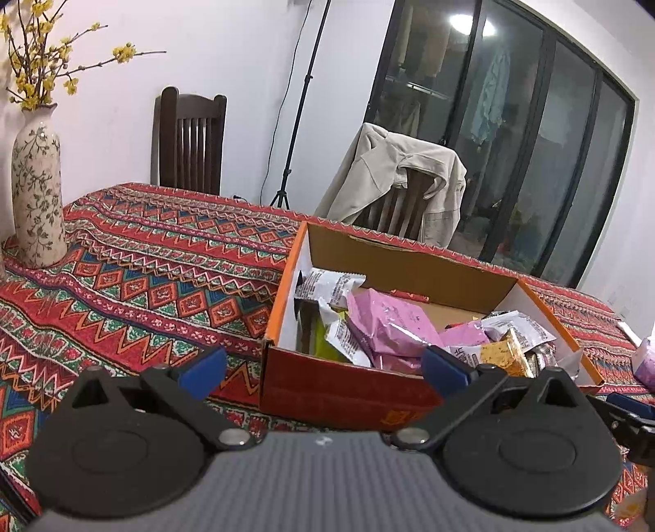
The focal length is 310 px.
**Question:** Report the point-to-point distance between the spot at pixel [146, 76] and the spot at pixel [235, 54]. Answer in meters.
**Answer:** approximately 0.536 m

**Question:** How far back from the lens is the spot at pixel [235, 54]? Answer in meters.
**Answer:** approximately 0.880 m

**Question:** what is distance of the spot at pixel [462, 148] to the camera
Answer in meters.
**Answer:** approximately 2.031 m

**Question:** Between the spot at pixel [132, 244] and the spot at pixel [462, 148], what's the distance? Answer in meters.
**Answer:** approximately 2.315 m

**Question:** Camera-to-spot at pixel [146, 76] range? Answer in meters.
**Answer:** approximately 0.492 m

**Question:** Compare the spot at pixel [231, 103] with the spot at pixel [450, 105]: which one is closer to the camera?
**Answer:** the spot at pixel [231, 103]

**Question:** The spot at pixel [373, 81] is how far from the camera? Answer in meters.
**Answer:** approximately 1.559 m

